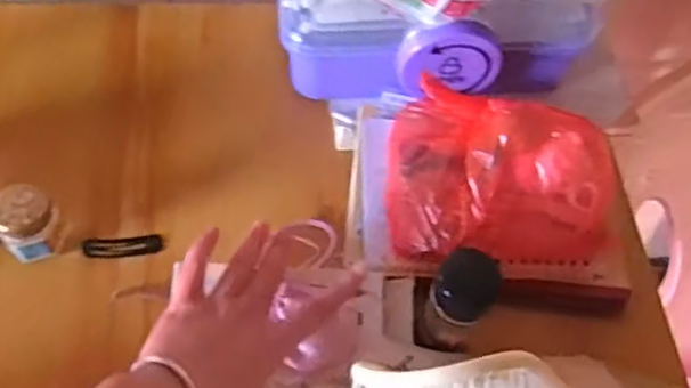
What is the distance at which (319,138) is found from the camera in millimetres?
591

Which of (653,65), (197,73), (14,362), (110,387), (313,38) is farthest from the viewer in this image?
(653,65)

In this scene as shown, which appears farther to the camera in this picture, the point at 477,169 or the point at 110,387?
the point at 477,169

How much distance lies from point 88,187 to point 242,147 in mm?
127

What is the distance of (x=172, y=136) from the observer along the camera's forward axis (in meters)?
0.583

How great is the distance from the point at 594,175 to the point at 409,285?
6.10 inches

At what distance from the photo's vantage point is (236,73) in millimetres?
617

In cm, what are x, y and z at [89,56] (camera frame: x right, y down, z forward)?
(-22.9, -12.3, 62.5)

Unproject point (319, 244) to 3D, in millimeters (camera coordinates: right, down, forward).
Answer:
(-20, 39, 533)

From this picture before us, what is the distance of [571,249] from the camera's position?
1.682 feet

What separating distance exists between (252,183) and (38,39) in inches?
9.69

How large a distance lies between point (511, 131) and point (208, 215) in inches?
9.52

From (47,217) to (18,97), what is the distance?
16.3 cm

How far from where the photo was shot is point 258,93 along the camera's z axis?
608mm

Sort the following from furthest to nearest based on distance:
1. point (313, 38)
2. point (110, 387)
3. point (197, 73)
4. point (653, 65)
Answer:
point (653, 65) → point (197, 73) → point (313, 38) → point (110, 387)

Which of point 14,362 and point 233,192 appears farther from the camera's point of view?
point 233,192

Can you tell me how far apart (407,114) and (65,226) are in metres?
0.278

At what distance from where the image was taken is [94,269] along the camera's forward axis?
52.3 cm

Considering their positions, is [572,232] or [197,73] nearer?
[572,232]

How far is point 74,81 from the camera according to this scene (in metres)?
0.611

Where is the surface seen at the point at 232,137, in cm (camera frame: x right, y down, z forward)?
(-9.6, -4.8, 59.0)

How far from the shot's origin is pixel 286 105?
605mm

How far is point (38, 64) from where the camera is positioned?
0.618 meters
